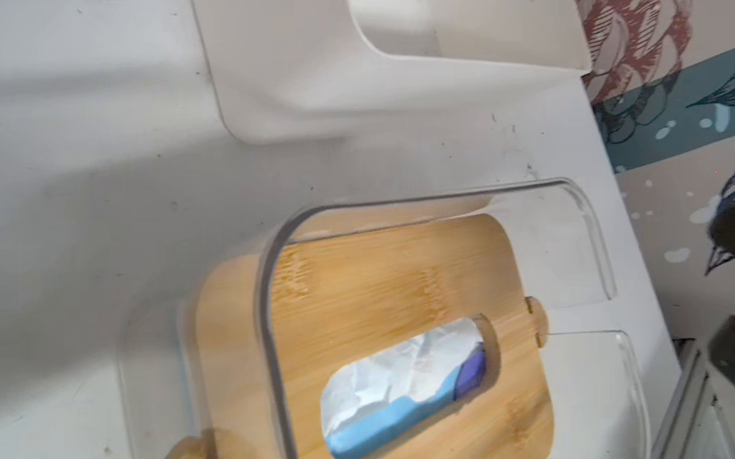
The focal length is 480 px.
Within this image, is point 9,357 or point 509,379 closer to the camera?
point 9,357

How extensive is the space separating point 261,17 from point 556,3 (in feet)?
0.69

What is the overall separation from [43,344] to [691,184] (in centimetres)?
66.6

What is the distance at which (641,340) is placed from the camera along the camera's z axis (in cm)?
52.9

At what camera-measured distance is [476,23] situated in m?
0.35

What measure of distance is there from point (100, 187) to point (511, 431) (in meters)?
0.19

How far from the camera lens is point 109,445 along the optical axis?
0.538ft

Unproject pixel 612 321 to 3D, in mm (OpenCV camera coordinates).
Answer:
(236, 84, 488)

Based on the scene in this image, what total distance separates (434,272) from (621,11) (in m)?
0.54

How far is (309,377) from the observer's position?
14.8 cm

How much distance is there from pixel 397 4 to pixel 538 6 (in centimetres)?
9.3

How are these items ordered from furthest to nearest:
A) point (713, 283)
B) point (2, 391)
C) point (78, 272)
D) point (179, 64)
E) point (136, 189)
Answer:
point (713, 283) → point (179, 64) → point (136, 189) → point (78, 272) → point (2, 391)

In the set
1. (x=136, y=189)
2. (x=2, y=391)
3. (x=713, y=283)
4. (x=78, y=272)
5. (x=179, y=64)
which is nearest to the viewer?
(x=2, y=391)

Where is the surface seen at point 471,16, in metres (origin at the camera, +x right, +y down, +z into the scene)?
(0.073, -0.143, 0.353)

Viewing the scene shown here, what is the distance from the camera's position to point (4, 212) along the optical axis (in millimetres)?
156

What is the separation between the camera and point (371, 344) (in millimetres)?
169

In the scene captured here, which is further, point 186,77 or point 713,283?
point 713,283

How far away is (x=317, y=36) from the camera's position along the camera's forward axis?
0.17 metres

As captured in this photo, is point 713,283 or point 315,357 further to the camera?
point 713,283

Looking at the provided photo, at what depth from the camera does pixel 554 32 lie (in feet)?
1.04

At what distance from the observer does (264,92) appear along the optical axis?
0.654 feet

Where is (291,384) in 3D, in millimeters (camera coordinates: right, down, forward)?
(-23, 43, 143)

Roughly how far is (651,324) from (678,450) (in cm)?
12.1
